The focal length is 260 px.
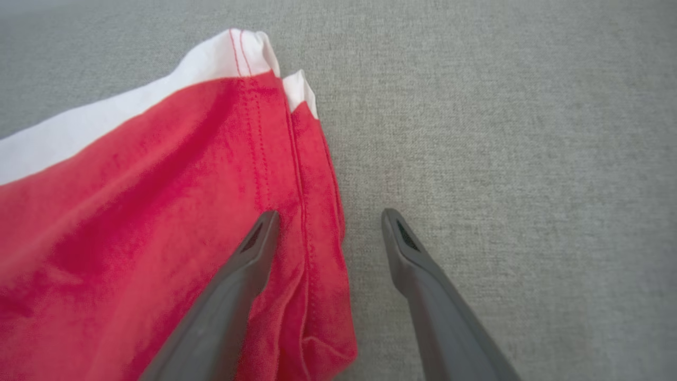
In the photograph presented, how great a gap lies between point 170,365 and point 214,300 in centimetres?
1.8

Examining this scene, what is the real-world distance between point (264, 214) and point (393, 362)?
75mm

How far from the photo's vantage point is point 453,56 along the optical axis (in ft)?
0.416

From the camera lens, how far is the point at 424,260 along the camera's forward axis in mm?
80

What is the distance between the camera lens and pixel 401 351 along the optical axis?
94mm

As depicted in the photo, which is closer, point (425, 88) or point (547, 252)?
point (547, 252)

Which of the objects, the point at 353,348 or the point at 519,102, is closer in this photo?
the point at 353,348

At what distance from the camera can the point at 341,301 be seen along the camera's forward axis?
10.1cm

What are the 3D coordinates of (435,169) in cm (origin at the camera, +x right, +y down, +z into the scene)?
(4.1, -1.7, 11.0)

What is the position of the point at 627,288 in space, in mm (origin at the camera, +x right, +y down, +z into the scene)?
(110, 30, 92)

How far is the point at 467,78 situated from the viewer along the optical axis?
0.399ft

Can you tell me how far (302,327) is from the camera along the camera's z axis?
9.6 cm

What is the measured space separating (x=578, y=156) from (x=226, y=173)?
0.154m

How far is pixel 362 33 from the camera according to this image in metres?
0.138

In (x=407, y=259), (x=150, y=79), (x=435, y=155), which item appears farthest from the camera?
(x=150, y=79)

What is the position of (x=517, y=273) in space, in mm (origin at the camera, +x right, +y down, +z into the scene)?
(68, 24, 97)

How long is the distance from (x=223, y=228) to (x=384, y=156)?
7.7 centimetres

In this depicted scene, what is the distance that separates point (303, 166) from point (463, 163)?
6.9 cm

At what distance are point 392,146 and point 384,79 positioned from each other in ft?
0.125

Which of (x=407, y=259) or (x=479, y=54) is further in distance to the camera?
(x=479, y=54)

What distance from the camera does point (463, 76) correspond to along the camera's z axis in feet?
0.401

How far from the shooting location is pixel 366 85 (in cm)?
12.6

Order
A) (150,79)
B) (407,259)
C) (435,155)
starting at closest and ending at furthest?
(407,259), (435,155), (150,79)
